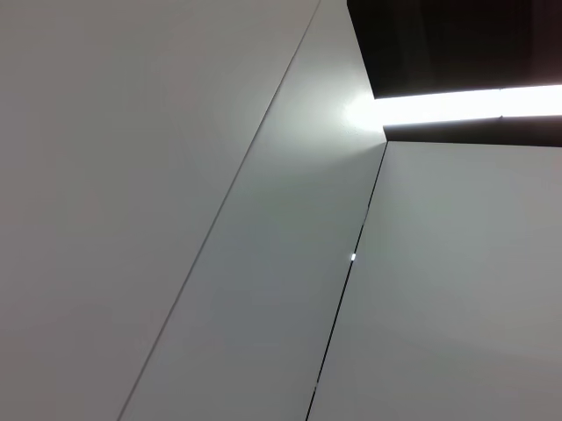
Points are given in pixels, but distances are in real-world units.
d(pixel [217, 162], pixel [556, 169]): 64.6 cm.
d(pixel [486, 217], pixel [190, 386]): 60.3 cm.
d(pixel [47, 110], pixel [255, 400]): 44.8 cm.
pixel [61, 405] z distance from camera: 41.9 cm.
